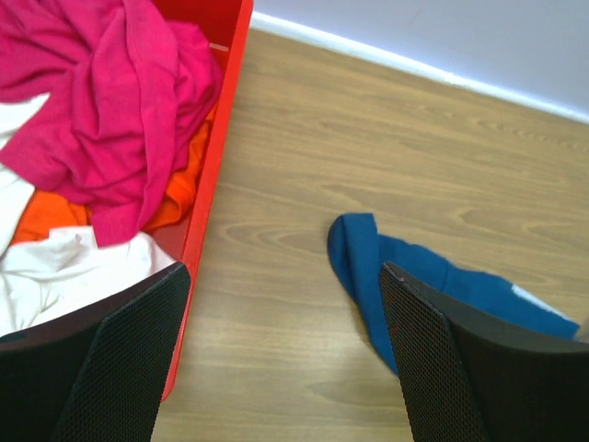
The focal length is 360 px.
Where along the depth axis is pixel [241, 155], counting from the camera, in centimeters? Digits only.
42

closer to camera: the magenta t-shirt at [110, 101] or pixel [521, 61]?
magenta t-shirt at [110, 101]

is the white t-shirt at [54, 267] further away than 54 centimetres from cam
no

What's the distance between the white t-shirt at [54, 267] and the orange t-shirt at [54, 216], in centimeters? Digits only.
4

The magenta t-shirt at [110, 101] from pixel [521, 61], distance, in centimeters? Digits only.
59

What's the distance from my viewpoint to pixel [64, 258], in centimeters? Digits only.
30

I want to know how far pixel [368, 411] is from pixel [0, 291]. I need it in centimeters. Digits only.
33

